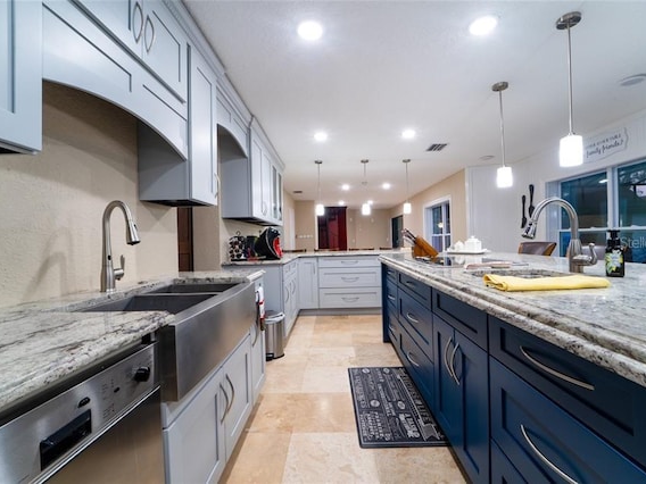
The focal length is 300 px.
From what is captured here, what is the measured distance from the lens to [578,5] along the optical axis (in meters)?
1.66

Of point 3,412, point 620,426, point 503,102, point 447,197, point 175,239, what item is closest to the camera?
point 3,412

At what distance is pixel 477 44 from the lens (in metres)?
1.96

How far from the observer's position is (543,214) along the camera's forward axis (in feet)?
15.6

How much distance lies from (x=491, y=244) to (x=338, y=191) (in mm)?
3847

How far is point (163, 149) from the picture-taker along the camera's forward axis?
1.71 meters

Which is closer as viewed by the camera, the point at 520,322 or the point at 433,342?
the point at 520,322

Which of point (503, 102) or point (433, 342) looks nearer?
point (433, 342)

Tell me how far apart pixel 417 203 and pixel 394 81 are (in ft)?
21.5

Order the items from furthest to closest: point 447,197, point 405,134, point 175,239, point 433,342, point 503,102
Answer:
1. point 447,197
2. point 405,134
3. point 503,102
4. point 175,239
5. point 433,342

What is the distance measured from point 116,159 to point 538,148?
529 centimetres

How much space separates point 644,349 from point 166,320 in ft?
3.45

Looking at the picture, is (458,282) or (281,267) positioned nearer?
(458,282)

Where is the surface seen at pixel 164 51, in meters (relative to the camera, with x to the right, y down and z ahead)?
(-0.77, -0.93, 1.45)

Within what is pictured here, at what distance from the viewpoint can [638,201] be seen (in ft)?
11.4

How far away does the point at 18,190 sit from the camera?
41.2 inches

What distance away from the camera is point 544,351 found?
0.75 m

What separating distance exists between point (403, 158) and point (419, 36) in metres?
2.98

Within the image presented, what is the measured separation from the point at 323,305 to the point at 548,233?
12.4 ft

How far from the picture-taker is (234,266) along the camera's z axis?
3.05m

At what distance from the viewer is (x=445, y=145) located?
13.6 ft

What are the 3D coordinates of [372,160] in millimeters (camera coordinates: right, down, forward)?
(812, -1337, 4875)

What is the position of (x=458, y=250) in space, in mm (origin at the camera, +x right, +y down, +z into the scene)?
(1188, 74, 2594)
